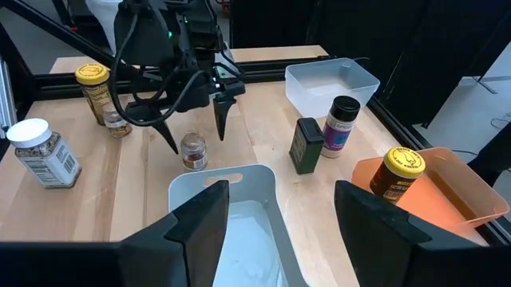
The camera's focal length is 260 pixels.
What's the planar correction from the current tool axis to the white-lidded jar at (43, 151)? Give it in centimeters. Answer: left by 29.7 centimeters, down by 7.4 centimeters
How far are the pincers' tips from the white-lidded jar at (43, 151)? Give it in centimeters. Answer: approximately 37.8 centimeters
